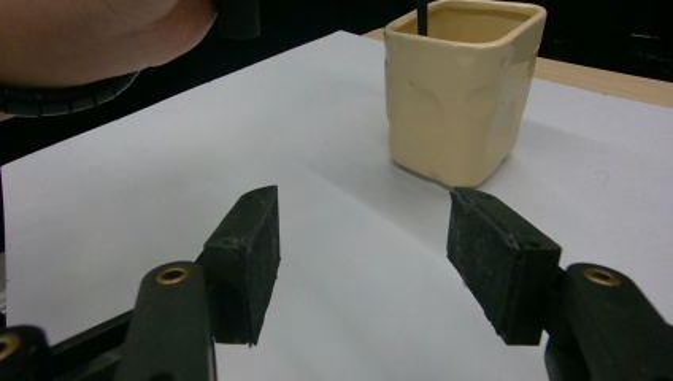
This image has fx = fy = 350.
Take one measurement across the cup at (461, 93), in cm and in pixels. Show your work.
Physical size ≈ 9.4 cm
Edges: (386, 93), (527, 93)
Size in the image = 527 - 386 = 141 px
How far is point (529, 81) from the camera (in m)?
0.23
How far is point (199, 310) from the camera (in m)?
0.06
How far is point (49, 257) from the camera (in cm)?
26.3
